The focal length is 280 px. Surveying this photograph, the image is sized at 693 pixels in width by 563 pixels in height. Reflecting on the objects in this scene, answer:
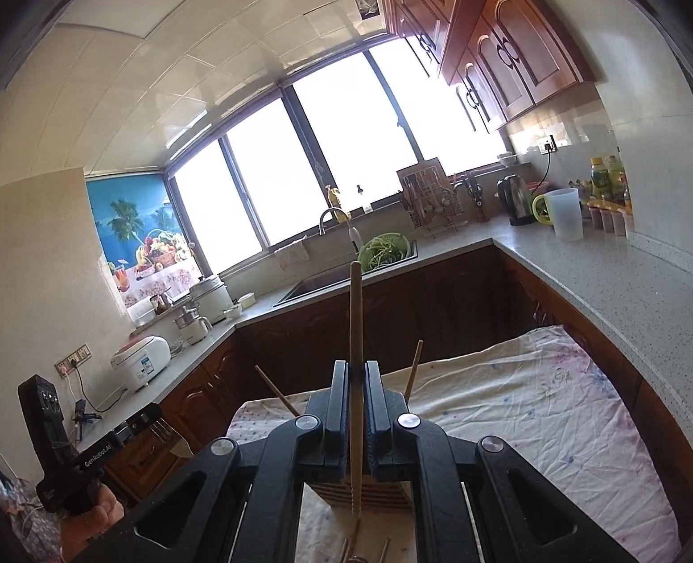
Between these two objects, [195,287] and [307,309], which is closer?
[307,309]

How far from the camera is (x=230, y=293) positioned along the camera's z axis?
2.112 metres

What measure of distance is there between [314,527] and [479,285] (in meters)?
1.109

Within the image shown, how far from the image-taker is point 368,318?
1.290m

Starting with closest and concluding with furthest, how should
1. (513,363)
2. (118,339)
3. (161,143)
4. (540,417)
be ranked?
(540,417) → (513,363) → (118,339) → (161,143)

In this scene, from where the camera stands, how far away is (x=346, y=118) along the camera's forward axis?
5.547ft

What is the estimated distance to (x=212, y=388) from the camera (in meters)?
1.176

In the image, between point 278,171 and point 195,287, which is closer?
point 195,287

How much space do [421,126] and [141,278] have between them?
2.226 meters

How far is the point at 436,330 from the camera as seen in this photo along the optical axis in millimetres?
1235

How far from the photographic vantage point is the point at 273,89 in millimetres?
1661

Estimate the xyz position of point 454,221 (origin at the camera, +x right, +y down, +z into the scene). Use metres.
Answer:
(0.602, -0.343, 1.432)

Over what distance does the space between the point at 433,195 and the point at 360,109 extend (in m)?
0.867

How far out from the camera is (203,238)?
221.8 centimetres

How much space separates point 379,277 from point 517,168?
1.192 m

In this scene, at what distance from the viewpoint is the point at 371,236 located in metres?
1.697

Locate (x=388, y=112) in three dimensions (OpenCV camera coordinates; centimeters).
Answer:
(28.0, -116.5, 161.5)

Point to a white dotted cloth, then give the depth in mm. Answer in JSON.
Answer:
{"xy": [525, 406], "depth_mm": 323}
